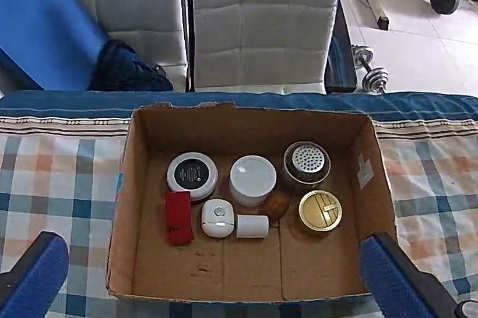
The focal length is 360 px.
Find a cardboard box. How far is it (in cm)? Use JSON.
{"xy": [289, 266], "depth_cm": 44.5}
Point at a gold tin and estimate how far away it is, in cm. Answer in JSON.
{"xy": [318, 211], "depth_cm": 46.2}
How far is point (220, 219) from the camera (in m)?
0.46
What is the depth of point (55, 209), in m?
0.49
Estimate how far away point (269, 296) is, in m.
0.42
